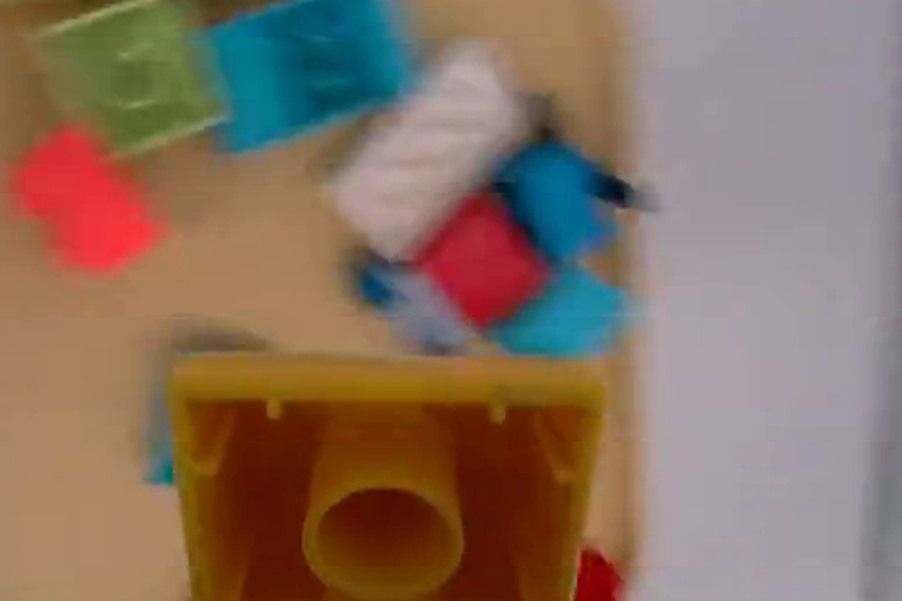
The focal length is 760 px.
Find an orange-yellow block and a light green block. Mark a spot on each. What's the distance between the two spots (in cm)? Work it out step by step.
Orange-yellow block: pixel (383, 510), depth: about 6.5 cm
Light green block: pixel (129, 67), depth: about 18.1 cm
Offset in the image plane: about 10.6 cm
Depth offset = 18.1 - 6.5 = 11.6 cm
Distance = sqrt(offset in the image plane^2 + depth offset^2) = sqrt(10.6^2 + 11.6^2) = 15.7 cm
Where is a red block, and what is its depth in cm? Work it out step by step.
Position in the image: (483, 261)
Opposite edges: (449, 299), (518, 230)
Apparent size = sqrt((518 - 449)^2 + (299 - 230)^2) = 98 px
True size: about 2.9 cm
Depth = focal length * true size / apparent size = 760 * 2.9 / 98 = 22.5 cm
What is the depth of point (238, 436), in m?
0.062
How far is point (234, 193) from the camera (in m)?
0.221
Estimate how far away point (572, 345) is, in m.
0.257
